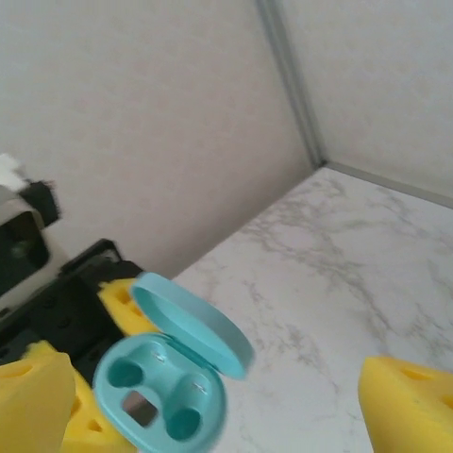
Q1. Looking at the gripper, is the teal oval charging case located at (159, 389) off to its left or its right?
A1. left

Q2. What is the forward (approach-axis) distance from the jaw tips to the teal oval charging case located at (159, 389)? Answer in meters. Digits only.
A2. 0.038

